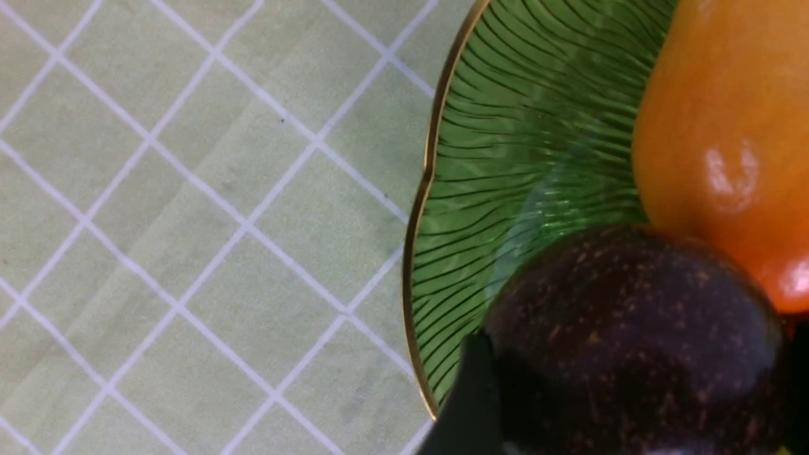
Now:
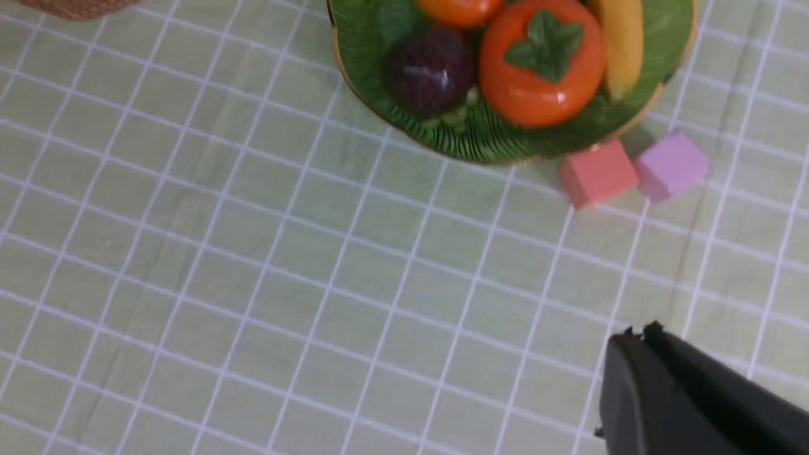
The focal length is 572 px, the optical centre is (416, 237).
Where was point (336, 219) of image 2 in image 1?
out of view
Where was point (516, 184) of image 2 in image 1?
out of view
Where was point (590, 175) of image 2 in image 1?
out of view
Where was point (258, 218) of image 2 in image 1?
[158, 453]
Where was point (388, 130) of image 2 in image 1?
hidden
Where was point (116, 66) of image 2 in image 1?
[0, 45]
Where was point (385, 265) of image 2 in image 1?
out of view
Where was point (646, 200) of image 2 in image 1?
out of view
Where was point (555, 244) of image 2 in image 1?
out of view
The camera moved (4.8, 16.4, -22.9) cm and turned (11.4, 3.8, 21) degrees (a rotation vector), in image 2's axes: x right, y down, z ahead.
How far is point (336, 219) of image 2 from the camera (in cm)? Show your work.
Match in image 1: out of view, so can't triangulate
Depth ≈ 41.3 cm
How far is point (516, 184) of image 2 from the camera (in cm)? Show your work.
Match in image 1: out of view, so can't triangulate
Depth ≈ 41.1 cm
